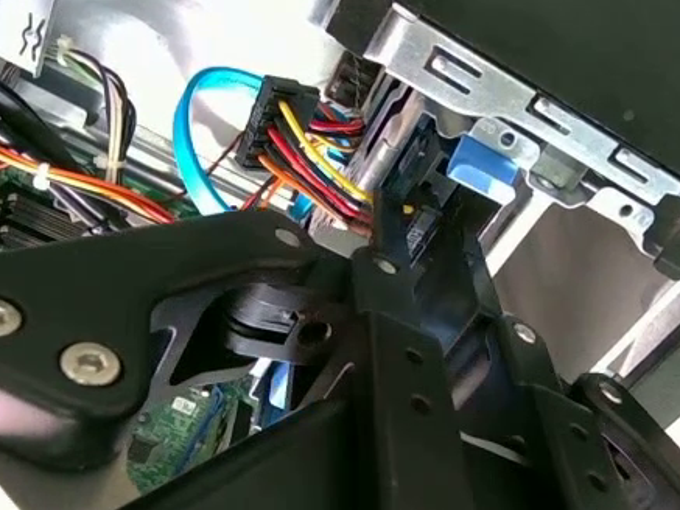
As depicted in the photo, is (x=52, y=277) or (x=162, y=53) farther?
(x=162, y=53)

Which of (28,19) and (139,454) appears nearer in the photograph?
(28,19)

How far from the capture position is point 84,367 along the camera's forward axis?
6.9cm

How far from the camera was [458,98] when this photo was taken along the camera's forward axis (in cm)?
12.7

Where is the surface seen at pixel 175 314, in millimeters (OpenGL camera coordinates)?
(-24, -9, -90)

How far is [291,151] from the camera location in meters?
0.154

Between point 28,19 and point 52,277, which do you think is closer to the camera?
point 52,277

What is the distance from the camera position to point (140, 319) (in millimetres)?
79

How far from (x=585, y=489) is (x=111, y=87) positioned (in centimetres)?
23.6

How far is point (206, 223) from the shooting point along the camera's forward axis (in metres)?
0.104

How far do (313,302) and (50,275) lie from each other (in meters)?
0.045

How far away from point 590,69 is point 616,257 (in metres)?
0.103

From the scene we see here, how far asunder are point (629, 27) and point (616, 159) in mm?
29

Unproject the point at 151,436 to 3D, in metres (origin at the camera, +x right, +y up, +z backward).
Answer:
(-0.122, -0.118, -0.402)

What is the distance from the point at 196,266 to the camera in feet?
0.305

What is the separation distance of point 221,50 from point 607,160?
0.686 ft

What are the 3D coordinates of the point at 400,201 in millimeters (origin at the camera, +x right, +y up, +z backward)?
(15, 13, -155)

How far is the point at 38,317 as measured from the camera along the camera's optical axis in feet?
0.238

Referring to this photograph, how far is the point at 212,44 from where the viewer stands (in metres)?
0.291

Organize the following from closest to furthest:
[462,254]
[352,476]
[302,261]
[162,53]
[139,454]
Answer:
1. [352,476]
2. [302,261]
3. [462,254]
4. [162,53]
5. [139,454]

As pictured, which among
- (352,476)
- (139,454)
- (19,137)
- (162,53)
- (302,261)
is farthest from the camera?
(139,454)

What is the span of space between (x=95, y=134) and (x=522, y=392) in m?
0.270

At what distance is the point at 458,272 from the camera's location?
0.142 metres
